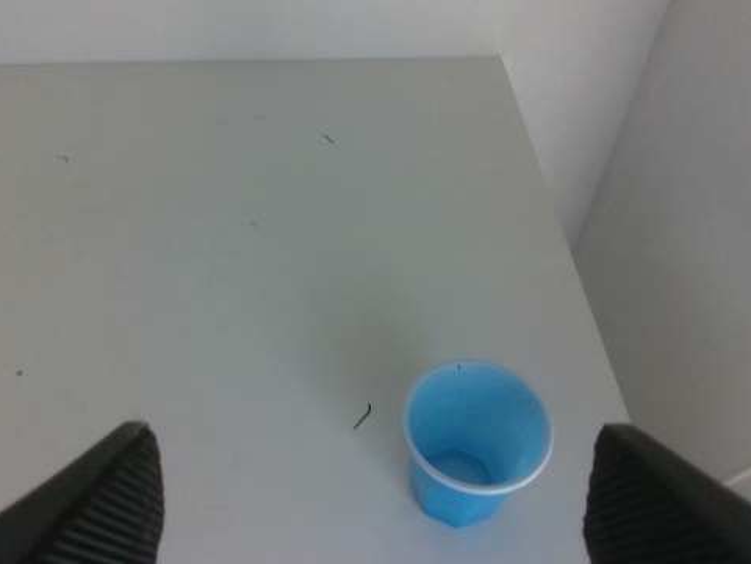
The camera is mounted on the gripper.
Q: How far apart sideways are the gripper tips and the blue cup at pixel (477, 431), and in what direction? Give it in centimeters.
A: Compared with the fingertips, the blue cup at pixel (477, 431) sits off to the side by 6.8cm right.
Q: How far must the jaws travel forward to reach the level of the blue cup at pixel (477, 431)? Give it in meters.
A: Along where the gripper points, the separation between its tips and the blue cup at pixel (477, 431) is 0.234m.
